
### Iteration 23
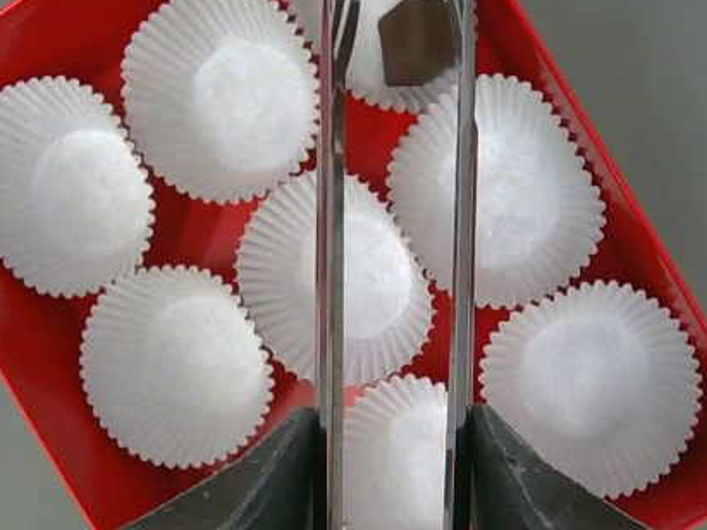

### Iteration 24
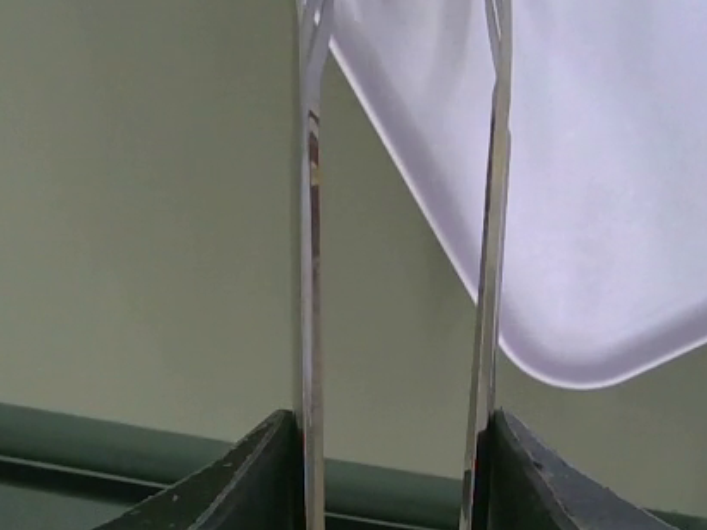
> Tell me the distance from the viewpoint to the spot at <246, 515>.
0.092 m
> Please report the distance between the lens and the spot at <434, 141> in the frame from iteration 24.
0.241 m
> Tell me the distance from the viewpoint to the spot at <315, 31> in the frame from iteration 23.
0.249 m
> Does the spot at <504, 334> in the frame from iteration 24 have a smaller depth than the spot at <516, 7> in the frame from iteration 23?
nope
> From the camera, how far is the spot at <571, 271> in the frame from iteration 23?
0.230 m
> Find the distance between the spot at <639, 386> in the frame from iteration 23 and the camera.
0.227 m
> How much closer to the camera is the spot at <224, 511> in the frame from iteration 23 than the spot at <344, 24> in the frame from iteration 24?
0.150 m
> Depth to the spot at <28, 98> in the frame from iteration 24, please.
0.268 m
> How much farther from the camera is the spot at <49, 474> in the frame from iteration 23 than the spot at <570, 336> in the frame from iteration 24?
0.038 m
